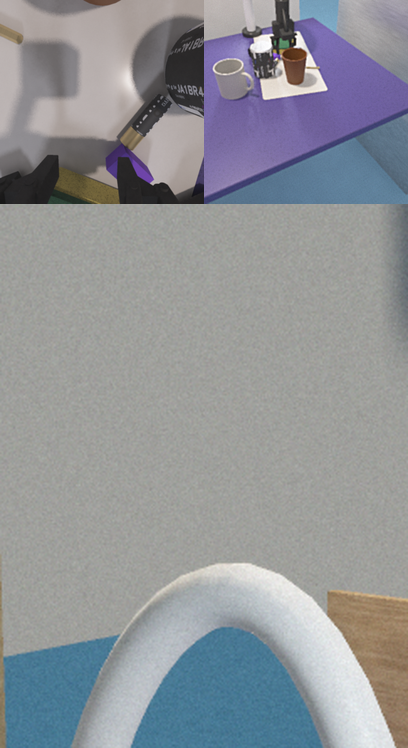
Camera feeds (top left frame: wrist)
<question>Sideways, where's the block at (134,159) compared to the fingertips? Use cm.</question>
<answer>Right: 4cm.</answer>
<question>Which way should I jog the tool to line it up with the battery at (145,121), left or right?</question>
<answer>Right.</answer>
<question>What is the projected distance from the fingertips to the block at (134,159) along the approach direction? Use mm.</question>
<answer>13mm.</answer>
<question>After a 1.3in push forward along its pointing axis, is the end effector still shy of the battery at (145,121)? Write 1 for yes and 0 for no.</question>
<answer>0</answer>
